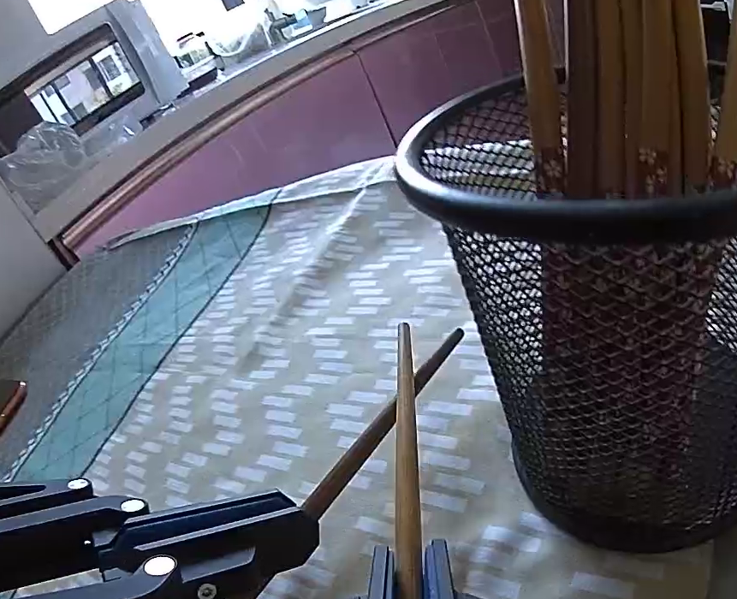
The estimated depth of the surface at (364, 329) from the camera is 22.8 centimetres.
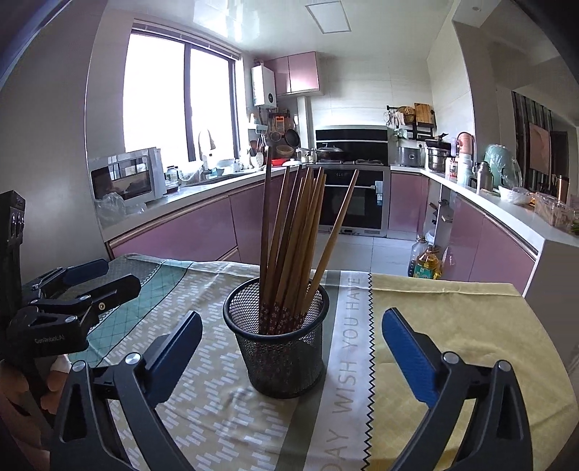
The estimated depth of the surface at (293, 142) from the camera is 262.6 centimetres.
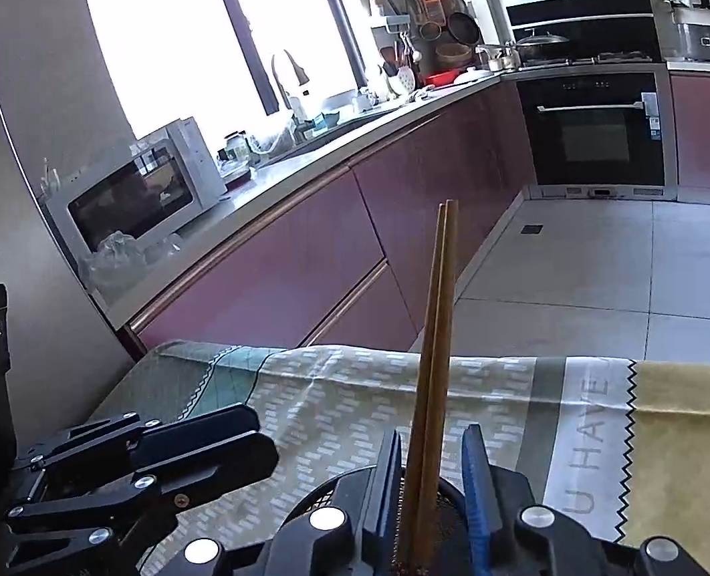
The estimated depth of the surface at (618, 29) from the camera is 162.2 centimetres.
